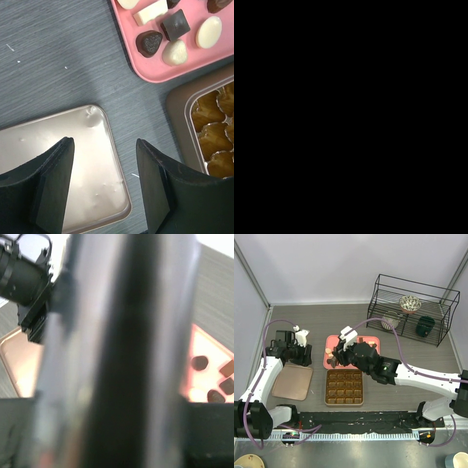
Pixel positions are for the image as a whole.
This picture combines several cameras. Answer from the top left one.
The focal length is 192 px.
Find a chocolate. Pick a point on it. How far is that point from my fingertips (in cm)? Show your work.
Where the fingertips would meet: at (104, 141), depth ≈ 14.9 cm
Chocolate: at (175, 24), depth ≈ 22.2 cm
Ahead = object depth - fingertip depth = 22.2 - 14.9 = 7.3 cm
Right of the fingertips ≈ 8.2 cm
Down from the fingertips ≈ -12.8 cm
Distance = sqrt(ahead^2 + right^2 + down^2) = sqrt(7.3^2 + 8.2^2 + (-12.8)^2) = 16.9 cm
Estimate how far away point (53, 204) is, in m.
0.094
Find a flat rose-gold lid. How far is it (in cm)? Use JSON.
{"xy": [90, 168], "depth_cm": 27.2}
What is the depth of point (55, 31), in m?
0.224
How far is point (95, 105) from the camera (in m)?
0.246
